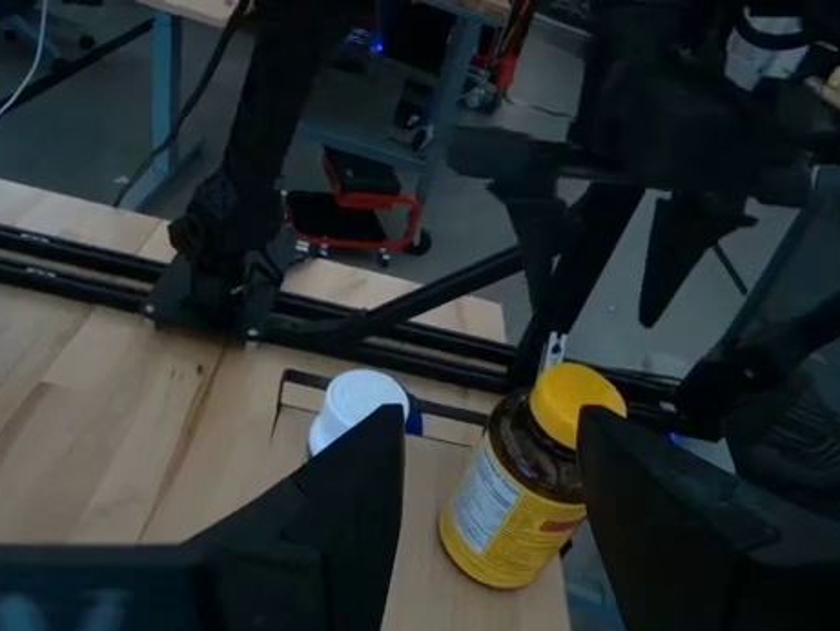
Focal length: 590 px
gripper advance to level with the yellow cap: 174 millimetres
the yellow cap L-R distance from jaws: 53 millimetres right
